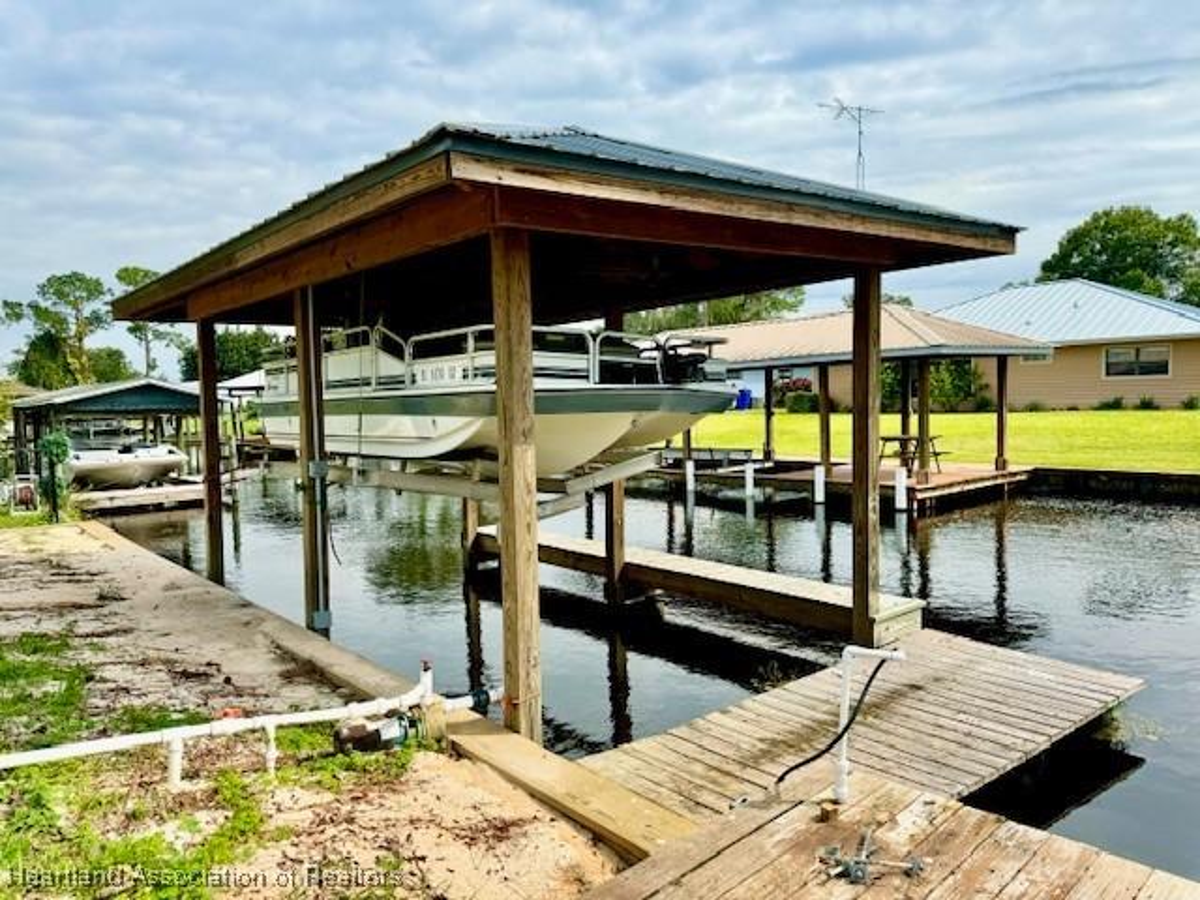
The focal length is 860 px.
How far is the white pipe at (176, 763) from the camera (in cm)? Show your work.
Opposite edges: (176, 737), (173, 789)
Real size ≈ 24.2 cm
Size in the image = √((176 - 173)² + (789 - 737)²) = 52 px
Distance = focal length · real size / size in the image = 860 · 24.2 / 52 = 400.2 cm
